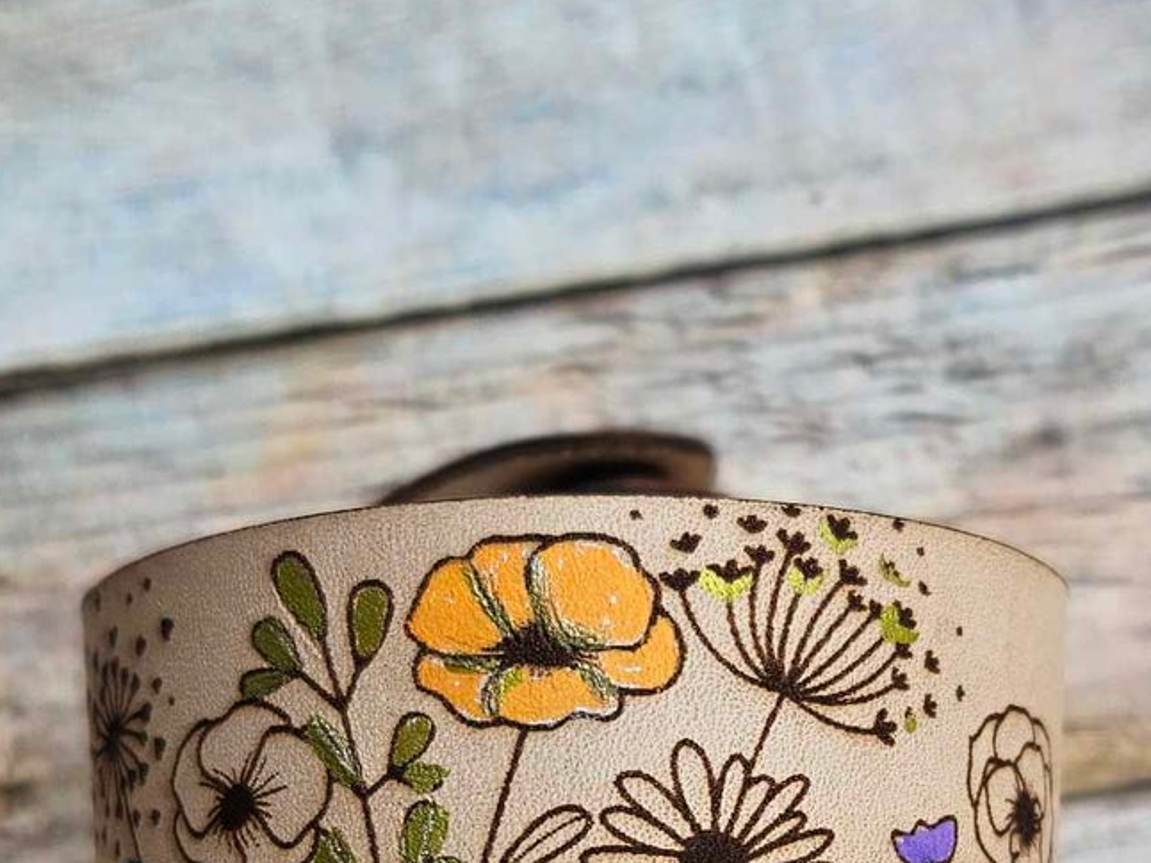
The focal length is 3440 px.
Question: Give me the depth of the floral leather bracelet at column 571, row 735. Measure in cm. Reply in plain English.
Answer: As far as I can tell, the floral leather bracelet at column 571, row 735 is 22.7 centimeters from the camera.

